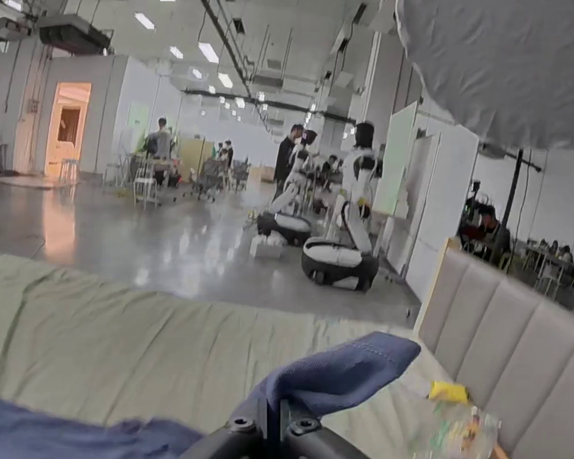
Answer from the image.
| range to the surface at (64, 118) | 630 cm |
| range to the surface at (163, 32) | 660 cm |
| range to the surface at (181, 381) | 64 cm |
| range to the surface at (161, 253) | 308 cm |
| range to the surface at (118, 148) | 658 cm |
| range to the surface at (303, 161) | 401 cm |
